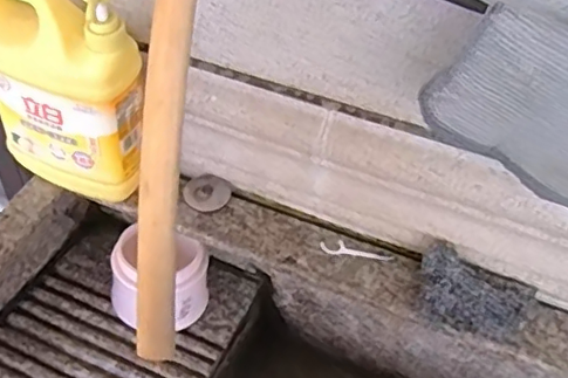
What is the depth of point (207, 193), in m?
0.670
